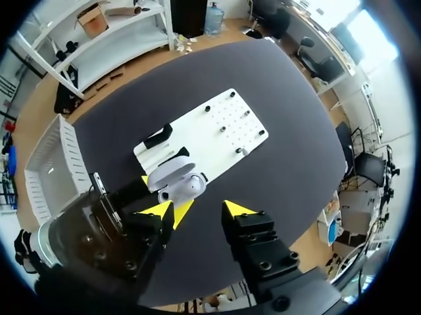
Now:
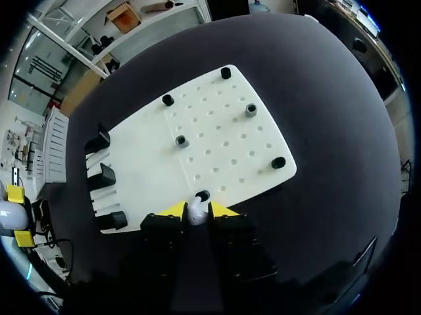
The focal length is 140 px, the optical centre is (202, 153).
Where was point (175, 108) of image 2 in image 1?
[212, 113]
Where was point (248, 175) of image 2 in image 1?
[251, 139]
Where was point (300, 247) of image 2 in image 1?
[280, 167]
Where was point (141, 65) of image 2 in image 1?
[166, 80]
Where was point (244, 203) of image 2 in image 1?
[252, 151]
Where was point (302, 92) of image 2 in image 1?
[265, 101]
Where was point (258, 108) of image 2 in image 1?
[250, 111]
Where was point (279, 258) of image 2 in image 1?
[273, 174]
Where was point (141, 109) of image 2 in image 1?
[187, 113]
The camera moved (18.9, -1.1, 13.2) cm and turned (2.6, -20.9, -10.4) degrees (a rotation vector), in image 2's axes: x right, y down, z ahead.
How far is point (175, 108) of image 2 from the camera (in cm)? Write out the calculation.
In image 1: (212, 113)
Lens distortion: small
Without the rotation = (212, 113) rotated by (-2.6, 20.9, 10.4) degrees = (274, 123)
Parallax in x = 274 − 175 = 99 px
Pixels from centre = 274 − 202 = 72 px
Depth = (focal length × move right − pixels from centre × move ahead) ÷ parallax = (140 × 18.9 − 72 × 13.2) ÷ 99 = (2646 − 950.4) ÷ 99 = 1695.6 ÷ 99 = 17.1 cm
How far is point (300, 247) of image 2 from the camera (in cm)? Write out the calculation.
In image 1: (280, 167)
Lens distortion: too large to triangulate
Depth by eye ≈ 10.3 cm
